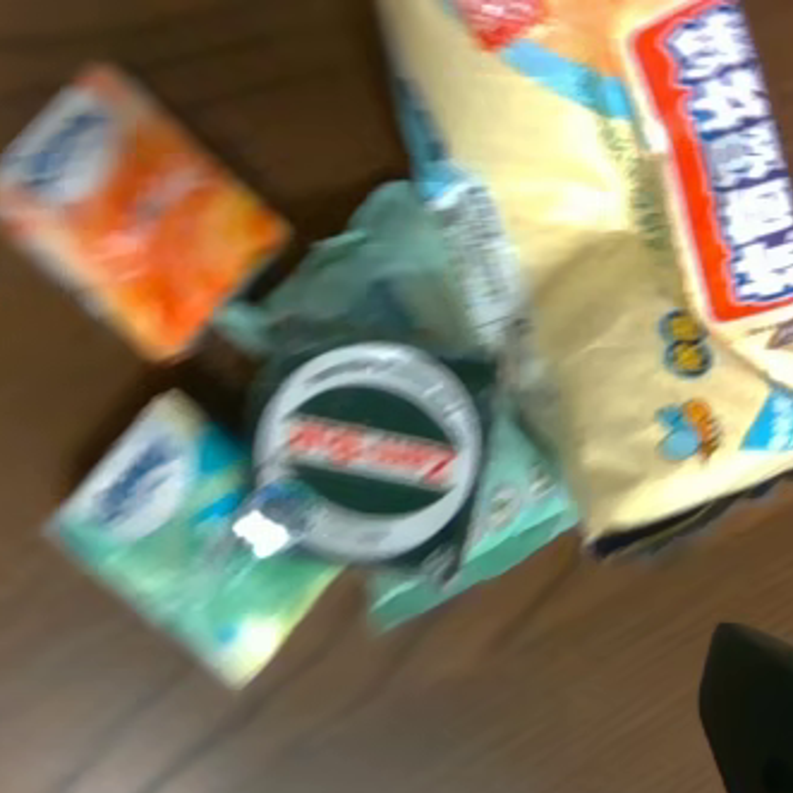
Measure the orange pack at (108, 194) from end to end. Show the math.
Real span ≈ 7.4 cm
Edges: (32, 124), (224, 301)
Span in the image = sqrt((224 - 32)^2 + (301 - 124)^2) = 261 px
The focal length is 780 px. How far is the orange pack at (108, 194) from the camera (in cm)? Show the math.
Distance from the camera = focal length * real span / span in the image = 780 * 7.4 / 261 = 22.1 cm
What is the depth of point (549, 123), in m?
0.21
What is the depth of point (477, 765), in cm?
26.3
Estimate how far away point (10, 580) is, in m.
0.25
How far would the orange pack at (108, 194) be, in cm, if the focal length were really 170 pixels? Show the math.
Distance from the camera = focal length * real span / span in the image = 170 * 7.4 / 261 = 4.8 cm
